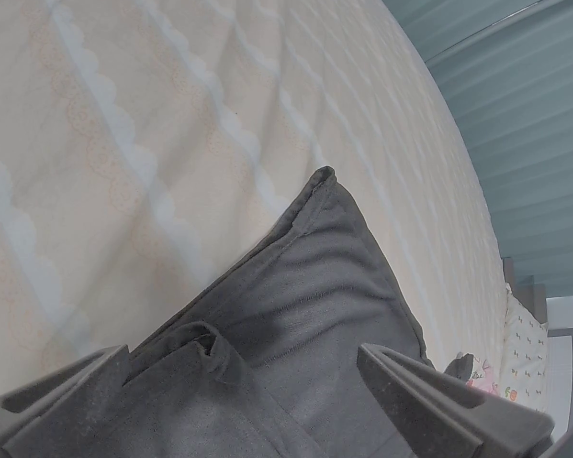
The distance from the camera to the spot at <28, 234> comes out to 8 cm.
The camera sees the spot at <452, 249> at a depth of 47 cm.
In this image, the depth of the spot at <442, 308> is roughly 38 cm.
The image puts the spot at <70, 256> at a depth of 9 cm.
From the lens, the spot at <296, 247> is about 19 cm away.
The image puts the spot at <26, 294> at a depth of 8 cm.
